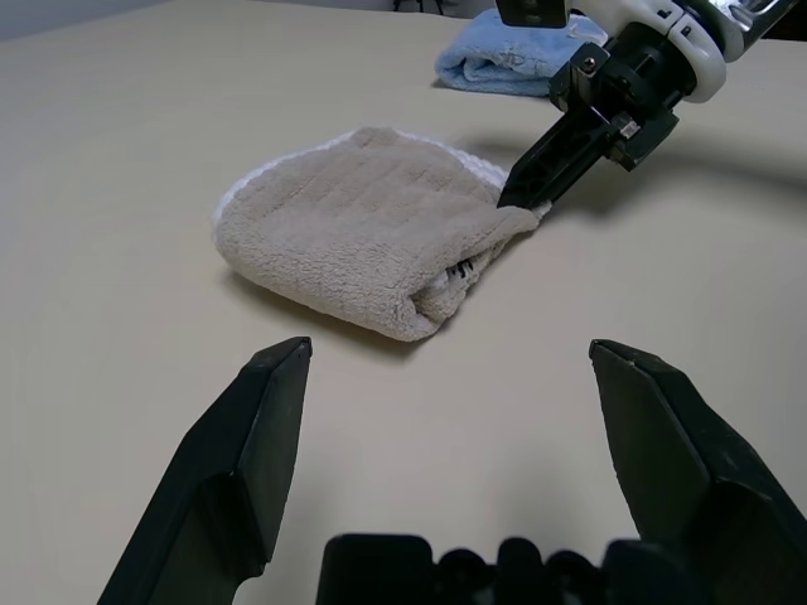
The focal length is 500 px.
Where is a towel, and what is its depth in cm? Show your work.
Position in the image: (371, 227)
Edges: (247, 176), (485, 268)
Size in the image = sqrt((485 - 247)^2 + (268 - 176)^2) = 255 px
Real size: about 13.7 cm
Depth = focal length * real size / size in the image = 500 * 13.7 / 255 = 26.9 cm
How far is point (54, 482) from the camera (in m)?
0.19
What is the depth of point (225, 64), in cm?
63.4
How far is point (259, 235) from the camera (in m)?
0.25
